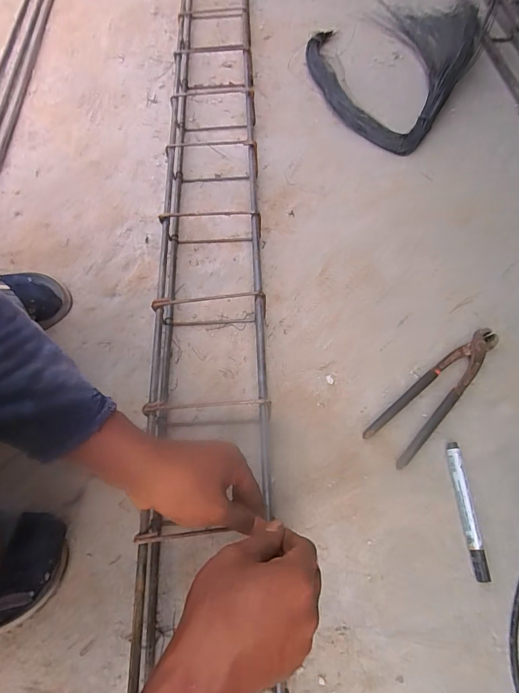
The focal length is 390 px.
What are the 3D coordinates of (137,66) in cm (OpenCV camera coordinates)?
(-26.9, -61.4, 86.2)

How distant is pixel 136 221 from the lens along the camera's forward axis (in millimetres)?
658

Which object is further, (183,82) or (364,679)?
(183,82)

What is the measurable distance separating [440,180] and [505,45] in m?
0.41

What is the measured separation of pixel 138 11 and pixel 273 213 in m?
0.78

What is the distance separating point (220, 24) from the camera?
899mm

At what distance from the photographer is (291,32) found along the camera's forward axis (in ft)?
2.85

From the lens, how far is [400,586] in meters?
0.42

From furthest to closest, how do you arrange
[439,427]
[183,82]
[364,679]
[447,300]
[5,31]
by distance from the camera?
[5,31], [183,82], [447,300], [439,427], [364,679]

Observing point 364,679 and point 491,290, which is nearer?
point 364,679

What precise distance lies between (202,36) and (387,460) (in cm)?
100.0

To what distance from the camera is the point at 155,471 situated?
0.32 metres

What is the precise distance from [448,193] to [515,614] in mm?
594

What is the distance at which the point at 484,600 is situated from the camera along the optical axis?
0.41 meters

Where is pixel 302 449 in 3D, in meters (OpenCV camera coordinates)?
(0.054, 0.127, 0.486)

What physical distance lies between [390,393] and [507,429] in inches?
5.70

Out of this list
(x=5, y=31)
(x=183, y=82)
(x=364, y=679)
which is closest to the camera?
(x=364, y=679)

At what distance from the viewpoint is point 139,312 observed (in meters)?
0.58

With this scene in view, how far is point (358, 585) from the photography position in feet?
1.39

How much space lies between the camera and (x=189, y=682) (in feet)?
0.78

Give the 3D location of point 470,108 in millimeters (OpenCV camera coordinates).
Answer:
(388, -437, 721)

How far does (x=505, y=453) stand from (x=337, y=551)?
0.769 feet

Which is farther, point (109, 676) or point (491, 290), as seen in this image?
point (491, 290)
